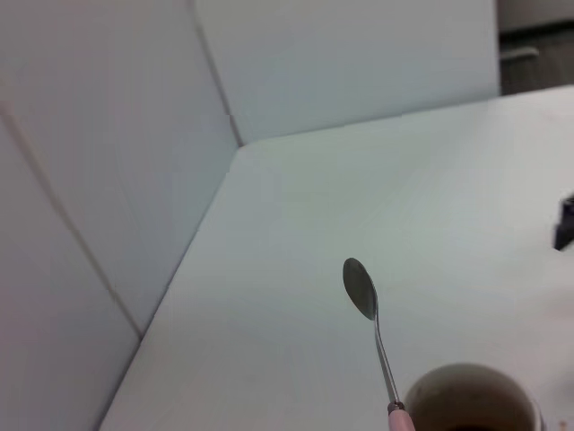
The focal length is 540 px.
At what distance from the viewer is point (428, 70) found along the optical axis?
76.7 cm

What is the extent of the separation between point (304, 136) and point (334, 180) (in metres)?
0.155

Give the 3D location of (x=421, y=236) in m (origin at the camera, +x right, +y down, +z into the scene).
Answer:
(0.148, 0.020, 0.579)

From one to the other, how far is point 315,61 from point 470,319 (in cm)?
45.2

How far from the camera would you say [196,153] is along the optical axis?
0.738 m

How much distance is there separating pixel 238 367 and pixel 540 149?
0.425 m

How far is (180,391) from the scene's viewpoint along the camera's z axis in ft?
1.678

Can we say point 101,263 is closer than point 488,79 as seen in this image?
Yes

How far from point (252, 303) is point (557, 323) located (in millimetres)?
284

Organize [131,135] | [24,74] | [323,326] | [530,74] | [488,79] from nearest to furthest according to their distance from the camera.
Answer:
[24,74]
[323,326]
[131,135]
[488,79]
[530,74]

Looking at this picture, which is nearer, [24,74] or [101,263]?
[24,74]

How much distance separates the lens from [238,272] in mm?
624

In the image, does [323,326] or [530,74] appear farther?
[530,74]

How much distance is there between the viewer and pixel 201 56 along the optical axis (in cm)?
77.1

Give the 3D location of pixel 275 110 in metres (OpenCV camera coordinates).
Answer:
(-0.008, -0.165, 0.841)

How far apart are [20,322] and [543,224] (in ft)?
1.588

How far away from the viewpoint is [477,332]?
463 mm

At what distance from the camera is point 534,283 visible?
48.7 centimetres

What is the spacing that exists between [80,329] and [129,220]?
0.130 meters

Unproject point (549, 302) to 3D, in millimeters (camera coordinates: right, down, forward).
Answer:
(227, 71, 467)

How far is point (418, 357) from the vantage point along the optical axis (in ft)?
1.513

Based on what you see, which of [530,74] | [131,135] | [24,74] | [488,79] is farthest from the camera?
[530,74]

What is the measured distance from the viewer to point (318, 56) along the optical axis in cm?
77.8
